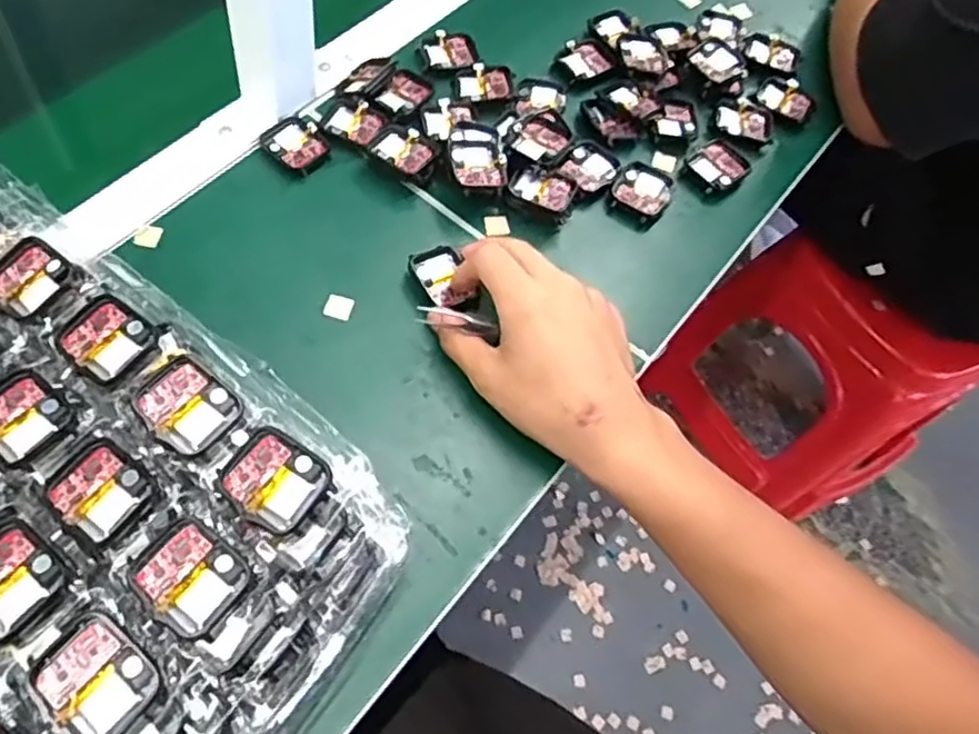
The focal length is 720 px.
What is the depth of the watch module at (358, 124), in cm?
51.6
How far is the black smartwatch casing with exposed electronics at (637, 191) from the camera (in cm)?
50.8
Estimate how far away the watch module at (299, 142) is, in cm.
50.4
